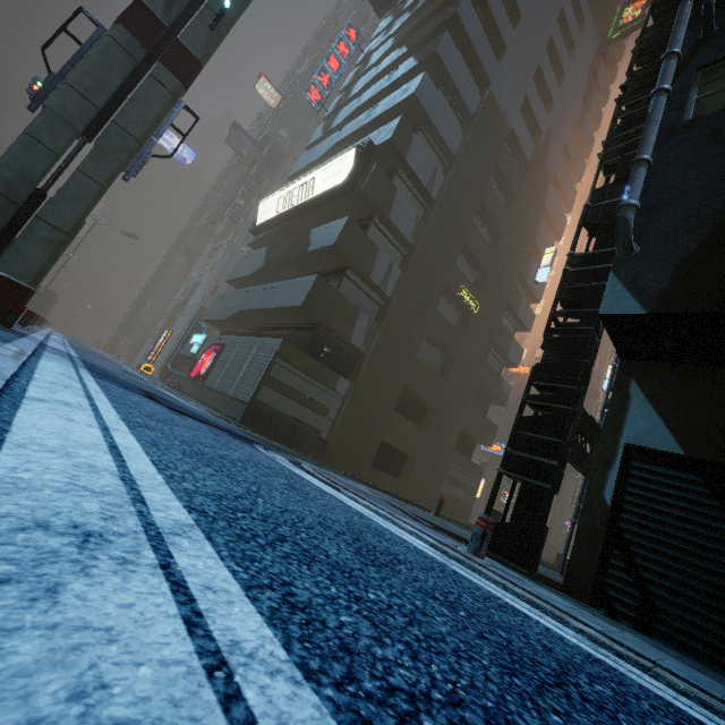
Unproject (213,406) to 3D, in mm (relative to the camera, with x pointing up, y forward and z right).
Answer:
(-1811, 15055, -6187)

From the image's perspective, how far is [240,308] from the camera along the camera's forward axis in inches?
745

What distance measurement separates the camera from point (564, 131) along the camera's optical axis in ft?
90.4

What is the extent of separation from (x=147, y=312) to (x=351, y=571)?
5568 cm

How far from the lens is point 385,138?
16703 millimetres

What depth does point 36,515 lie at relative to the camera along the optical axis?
3.61 feet

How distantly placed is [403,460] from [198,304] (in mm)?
28398

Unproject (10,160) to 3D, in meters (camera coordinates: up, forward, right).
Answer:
(5.24, 9.40, -9.12)

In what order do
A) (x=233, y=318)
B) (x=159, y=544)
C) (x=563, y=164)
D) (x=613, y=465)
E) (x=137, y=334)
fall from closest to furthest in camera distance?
(x=159, y=544)
(x=613, y=465)
(x=233, y=318)
(x=563, y=164)
(x=137, y=334)

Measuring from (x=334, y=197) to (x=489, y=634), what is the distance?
17827 millimetres

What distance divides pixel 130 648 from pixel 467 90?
25150 mm

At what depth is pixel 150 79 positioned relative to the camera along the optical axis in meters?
11.2

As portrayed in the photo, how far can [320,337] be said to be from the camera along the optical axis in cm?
1530

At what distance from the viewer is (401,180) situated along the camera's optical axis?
17.8 metres

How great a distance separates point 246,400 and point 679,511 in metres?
12.0

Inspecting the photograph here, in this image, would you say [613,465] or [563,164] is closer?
[613,465]

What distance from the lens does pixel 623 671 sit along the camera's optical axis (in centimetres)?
248

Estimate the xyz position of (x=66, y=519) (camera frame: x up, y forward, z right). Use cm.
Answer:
(-49, 113, -92)

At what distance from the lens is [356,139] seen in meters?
21.1

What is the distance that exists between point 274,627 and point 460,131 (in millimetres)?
23421

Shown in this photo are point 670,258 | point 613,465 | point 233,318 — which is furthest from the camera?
point 233,318

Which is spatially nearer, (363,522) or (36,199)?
(363,522)

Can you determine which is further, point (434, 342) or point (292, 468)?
point (434, 342)
